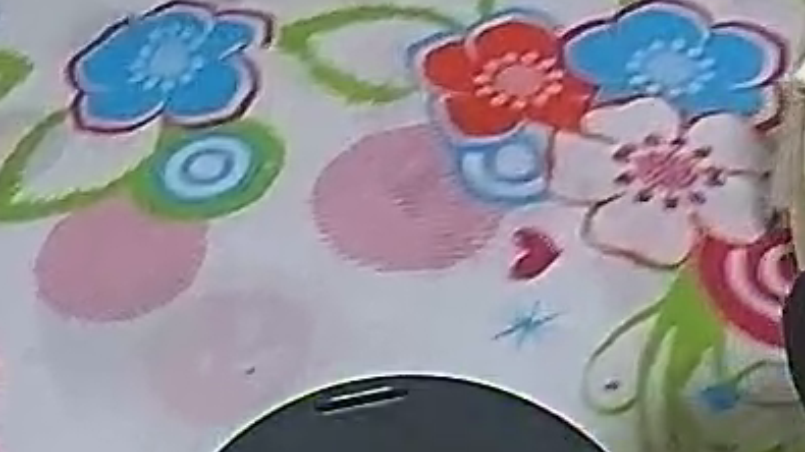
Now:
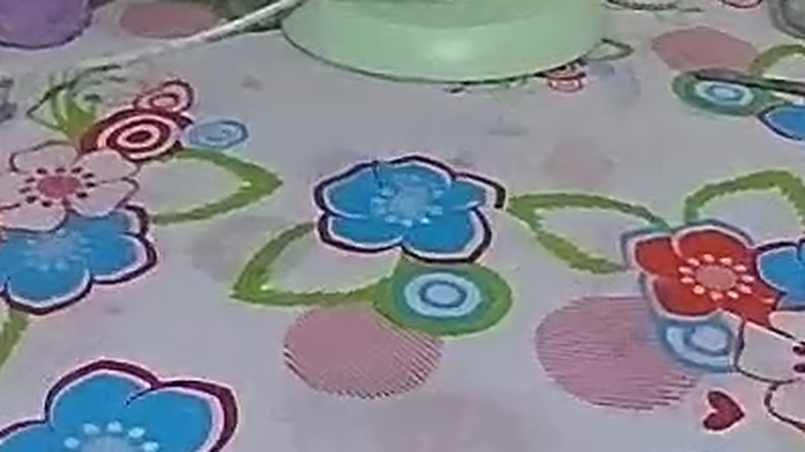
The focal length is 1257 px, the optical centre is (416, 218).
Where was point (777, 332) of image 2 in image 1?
[594, 138]
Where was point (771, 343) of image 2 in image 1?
[587, 153]
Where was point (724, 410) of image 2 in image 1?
[536, 250]
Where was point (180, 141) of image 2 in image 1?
out of view
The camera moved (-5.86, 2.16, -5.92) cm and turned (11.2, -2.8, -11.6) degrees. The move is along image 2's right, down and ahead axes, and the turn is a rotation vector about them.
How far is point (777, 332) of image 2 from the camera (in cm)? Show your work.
In image 1: (594, 138)
Lens distortion: too large to triangulate
Estimated depth ≈ 43.0 cm
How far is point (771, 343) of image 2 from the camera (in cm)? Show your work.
In image 1: (587, 153)
Lens distortion: too large to triangulate
Estimated depth ≈ 42.7 cm
